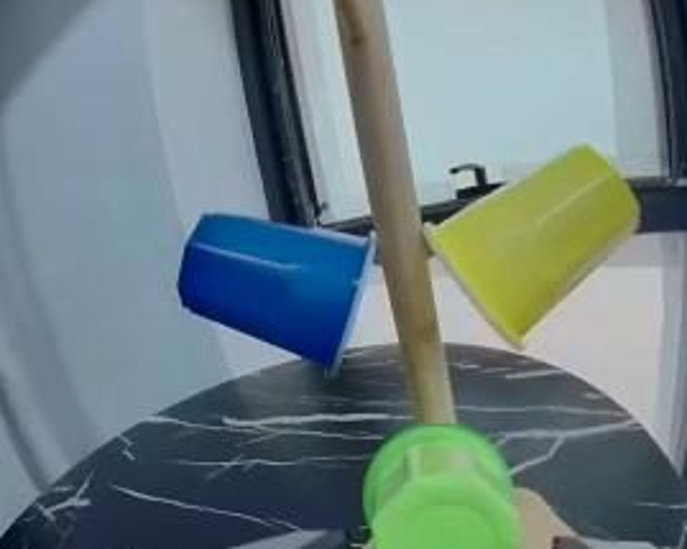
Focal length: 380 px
Operator: Say which is nearer to the lens: pixel (379,425) or the green cup near (440,519). Format: JSON
Robot: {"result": "green cup near (440,519)"}
Operator: Quick one: pixel (141,238) or pixel (361,254), which is farther out from the camera? Format: JSON
Robot: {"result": "pixel (141,238)"}
Operator: Can you tell how far pixel (192,134) is from the camera in inches? Format: JSON
Robot: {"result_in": 29.4}
Operator: What is the depth value of pixel (448,126) in inches? Format: JSON
Robot: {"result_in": 32.2}
Operator: Please tell me whether pixel (524,167) or pixel (417,483) is farther from the camera. Format: JSON
Robot: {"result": "pixel (524,167)"}
Operator: I want to know how far pixel (141,238) is from the green cup near (440,519). Measure in inches. Format: JSON
Robot: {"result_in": 31.9}
Operator: Estimate how far pixel (524,167) lies from pixel (379,425) in the physical scene. Measure in inches. Format: JSON
Robot: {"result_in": 24.8}
